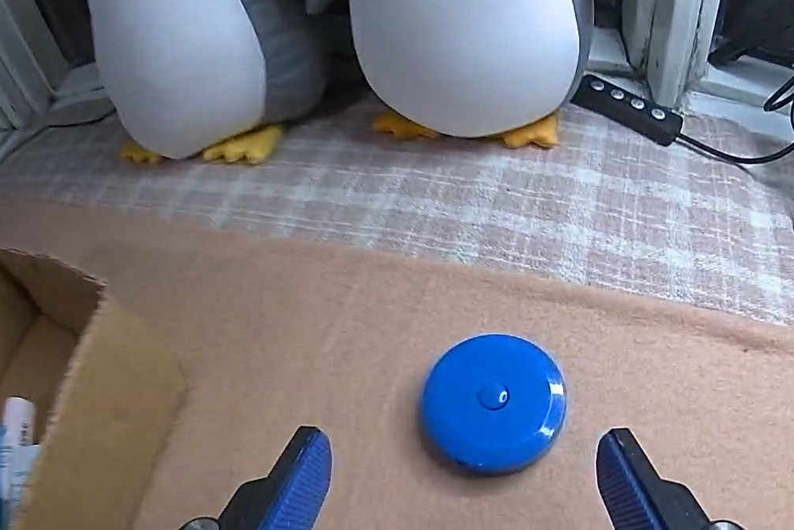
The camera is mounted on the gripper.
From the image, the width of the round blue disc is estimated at 5.0 cm.
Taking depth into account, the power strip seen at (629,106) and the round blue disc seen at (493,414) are 19.8 cm apart.
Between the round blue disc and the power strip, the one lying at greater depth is the power strip.
